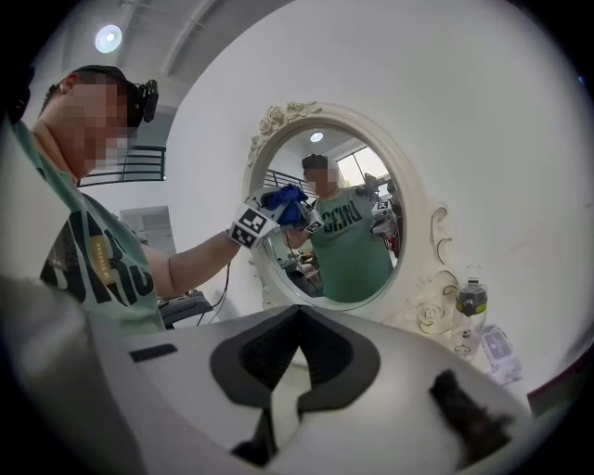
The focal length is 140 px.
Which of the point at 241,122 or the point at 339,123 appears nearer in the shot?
the point at 339,123

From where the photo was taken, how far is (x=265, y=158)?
1.412 feet

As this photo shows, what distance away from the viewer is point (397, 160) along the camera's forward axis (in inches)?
8.75

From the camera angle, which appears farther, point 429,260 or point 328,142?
point 328,142

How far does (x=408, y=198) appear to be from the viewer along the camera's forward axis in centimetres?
22.6

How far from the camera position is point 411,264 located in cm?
24.1

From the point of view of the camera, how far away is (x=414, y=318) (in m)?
0.25

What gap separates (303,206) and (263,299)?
0.38m

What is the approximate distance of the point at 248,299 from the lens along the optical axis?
603 mm

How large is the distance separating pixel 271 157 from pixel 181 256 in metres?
0.42

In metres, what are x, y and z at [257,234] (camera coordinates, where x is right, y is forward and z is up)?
(-0.084, 0.279, 0.008)

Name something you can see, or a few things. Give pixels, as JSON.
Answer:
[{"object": "small capped bottle", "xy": [470, 301]}, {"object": "packet", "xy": [497, 345]}, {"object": "mirror", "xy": [349, 232]}]

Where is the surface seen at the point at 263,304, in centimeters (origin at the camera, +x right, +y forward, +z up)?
(-14.3, 52.1, -26.6)

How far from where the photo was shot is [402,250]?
0.855ft

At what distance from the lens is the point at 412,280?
0.24m

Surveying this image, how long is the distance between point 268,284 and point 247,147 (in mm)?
505

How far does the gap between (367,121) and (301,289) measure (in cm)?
51.6

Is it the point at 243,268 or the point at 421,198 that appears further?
the point at 243,268
